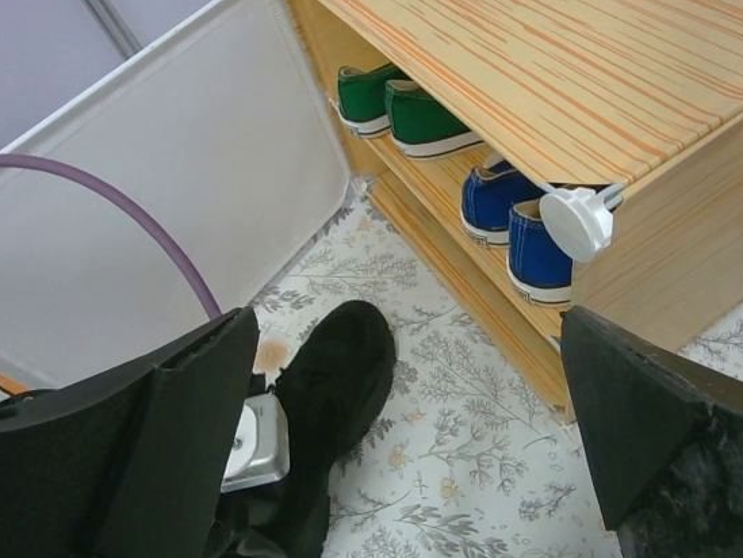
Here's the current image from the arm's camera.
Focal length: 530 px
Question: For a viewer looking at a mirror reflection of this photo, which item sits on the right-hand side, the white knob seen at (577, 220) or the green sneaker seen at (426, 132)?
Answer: the green sneaker

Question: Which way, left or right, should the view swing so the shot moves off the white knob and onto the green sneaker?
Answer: left

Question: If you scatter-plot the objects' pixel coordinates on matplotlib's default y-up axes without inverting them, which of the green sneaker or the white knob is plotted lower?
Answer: the green sneaker

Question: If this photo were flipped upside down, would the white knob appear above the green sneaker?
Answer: yes

